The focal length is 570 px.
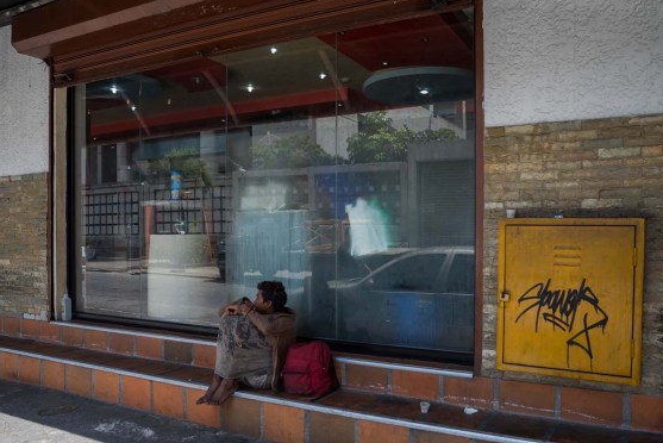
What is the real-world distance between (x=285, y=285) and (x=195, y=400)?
151 cm

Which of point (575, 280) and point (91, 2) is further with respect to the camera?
point (91, 2)

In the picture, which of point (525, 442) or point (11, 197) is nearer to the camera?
point (525, 442)

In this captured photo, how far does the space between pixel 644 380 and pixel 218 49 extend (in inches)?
190

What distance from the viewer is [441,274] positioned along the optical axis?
5.06m

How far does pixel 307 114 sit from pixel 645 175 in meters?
3.32

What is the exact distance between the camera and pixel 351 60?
555 cm

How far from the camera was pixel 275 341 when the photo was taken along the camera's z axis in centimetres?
481

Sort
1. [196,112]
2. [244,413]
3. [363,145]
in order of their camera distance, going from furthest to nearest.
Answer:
[196,112], [363,145], [244,413]

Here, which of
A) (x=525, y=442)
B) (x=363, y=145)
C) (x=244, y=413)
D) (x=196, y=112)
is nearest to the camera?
(x=525, y=442)

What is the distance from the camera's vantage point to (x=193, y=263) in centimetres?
673

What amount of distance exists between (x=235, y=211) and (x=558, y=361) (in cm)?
378

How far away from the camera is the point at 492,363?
423 cm

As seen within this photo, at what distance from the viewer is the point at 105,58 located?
6633mm

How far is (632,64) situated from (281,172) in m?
3.47

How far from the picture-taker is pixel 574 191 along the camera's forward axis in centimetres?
394

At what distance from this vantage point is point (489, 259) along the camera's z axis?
4.25m

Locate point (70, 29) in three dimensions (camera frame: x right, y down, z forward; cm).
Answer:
(-287, -212, 625)

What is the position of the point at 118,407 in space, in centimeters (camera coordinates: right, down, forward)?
(-205, 179, 545)

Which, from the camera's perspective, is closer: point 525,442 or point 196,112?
point 525,442

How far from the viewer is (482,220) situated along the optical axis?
4291 millimetres

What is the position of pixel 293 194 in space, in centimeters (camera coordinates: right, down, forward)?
(-40, -28, 596)

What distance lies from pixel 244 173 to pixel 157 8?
6.18 feet
